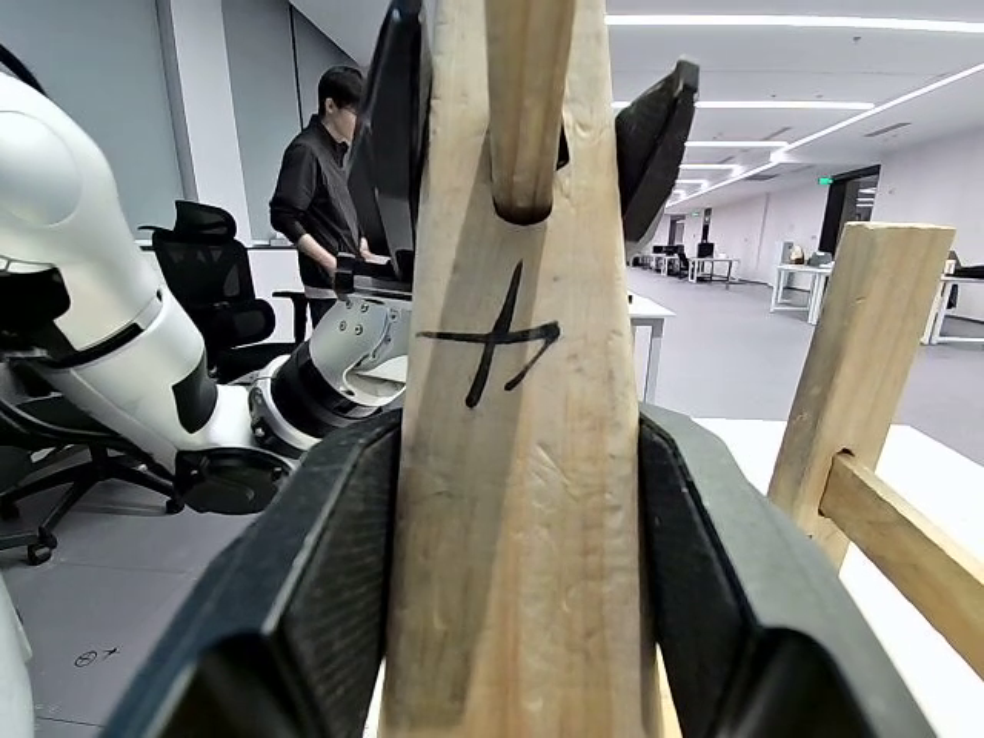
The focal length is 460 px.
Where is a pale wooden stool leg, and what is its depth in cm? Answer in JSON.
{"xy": [508, 508], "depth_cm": 7.5}
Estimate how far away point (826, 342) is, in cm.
21.0
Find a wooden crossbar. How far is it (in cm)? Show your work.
Pixel: (529, 93)
Endpoints: (489, 113), (561, 113)
Apparent span = 561 - 489 = 72 px
Actual span ~ 1.1 cm
Distance = focal length * actual span / apparent span = 460 * 1.1 / 72 = 7.0 cm
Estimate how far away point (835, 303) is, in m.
0.21
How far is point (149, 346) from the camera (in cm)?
26.5
